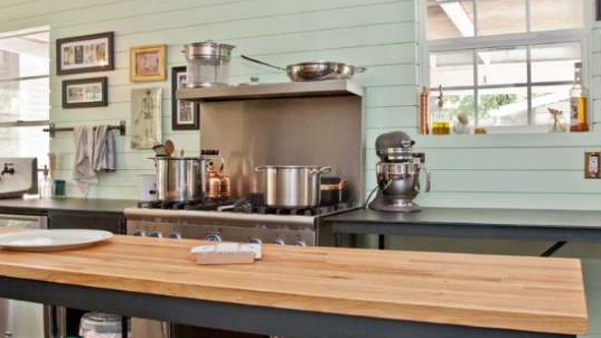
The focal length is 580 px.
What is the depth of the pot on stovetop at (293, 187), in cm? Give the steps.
Edge pixels: (256, 169), (331, 169)
Actual size: about 37.8 cm
Apparent size = 331 - 256 = 75 px
Distance = focal length * actual size / apparent size = 580 * 37.8 / 75 = 292.3 cm
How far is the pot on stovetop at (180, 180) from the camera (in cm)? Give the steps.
Edge pixels: (156, 180), (205, 180)
Actual size: about 28.3 cm
Apparent size = 205 - 156 = 49 px
Distance = focal length * actual size / apparent size = 580 * 28.3 / 49 = 335.0 cm
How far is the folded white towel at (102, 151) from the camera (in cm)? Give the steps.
Edge pixels: (104, 125), (104, 171)
Actual size: about 33.6 cm
Apparent size = 171 - 125 = 46 px
Distance = focal length * actual size / apparent size = 580 * 33.6 / 46 = 423.7 cm
